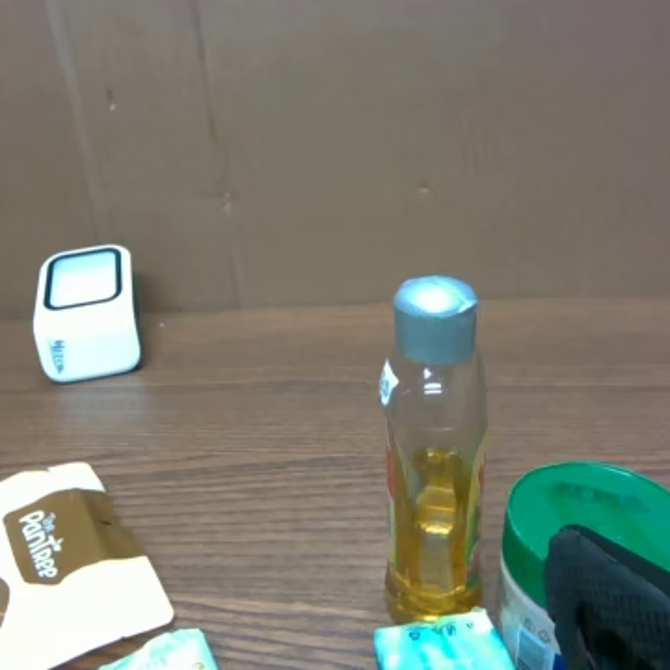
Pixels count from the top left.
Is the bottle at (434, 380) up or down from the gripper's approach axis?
down
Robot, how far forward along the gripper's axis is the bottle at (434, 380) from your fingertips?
about 13.1 cm
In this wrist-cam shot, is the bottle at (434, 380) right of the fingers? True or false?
true
